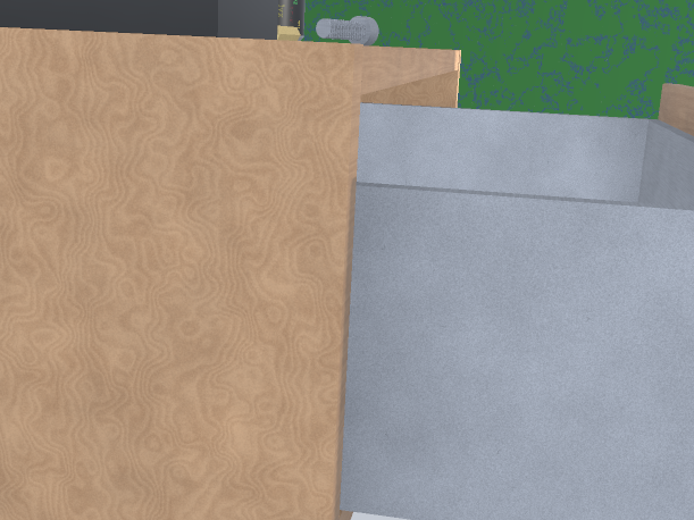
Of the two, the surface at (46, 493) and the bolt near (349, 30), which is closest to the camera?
The surface at (46, 493)
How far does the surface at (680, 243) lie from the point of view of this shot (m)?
Approx. 0.27m
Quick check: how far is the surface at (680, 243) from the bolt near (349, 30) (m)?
Approx. 0.34m
